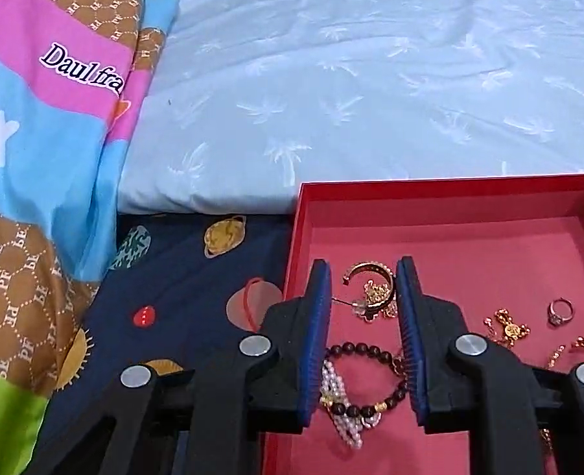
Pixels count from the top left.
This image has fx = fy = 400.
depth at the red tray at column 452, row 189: 0.272 m
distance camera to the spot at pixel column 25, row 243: 0.296 m
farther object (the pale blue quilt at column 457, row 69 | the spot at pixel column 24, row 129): the pale blue quilt at column 457, row 69
